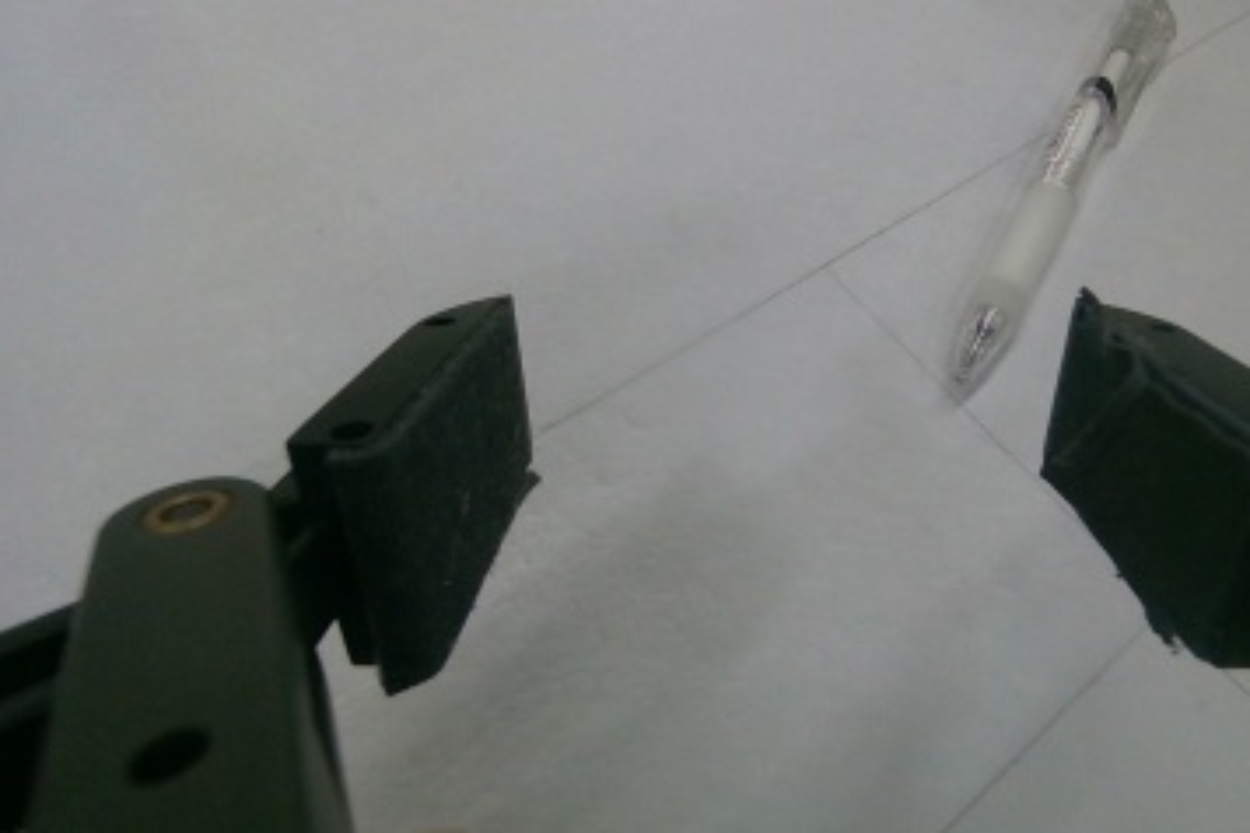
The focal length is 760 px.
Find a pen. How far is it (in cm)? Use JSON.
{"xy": [1052, 211], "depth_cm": 17.5}
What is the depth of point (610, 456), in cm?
14.0
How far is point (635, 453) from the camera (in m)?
0.14
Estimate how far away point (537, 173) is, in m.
0.17
